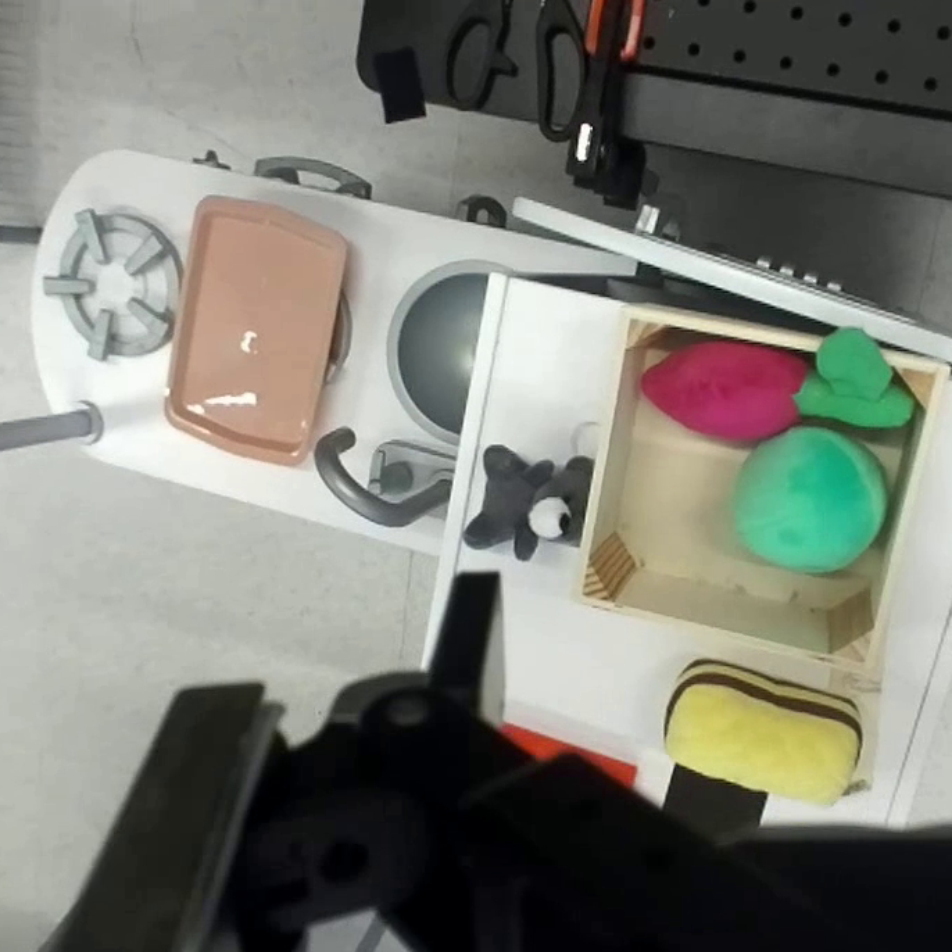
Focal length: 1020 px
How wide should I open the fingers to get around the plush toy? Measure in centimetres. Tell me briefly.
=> Edge to edge, the plush toy spans 5.4 centimeters.
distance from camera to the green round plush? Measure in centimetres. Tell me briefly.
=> In this image, the depth of the green round plush is roughly 41.4 centimeters.
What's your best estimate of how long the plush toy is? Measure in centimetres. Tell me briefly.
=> Physically, the plush toy is about 9.0 centimeters in length.
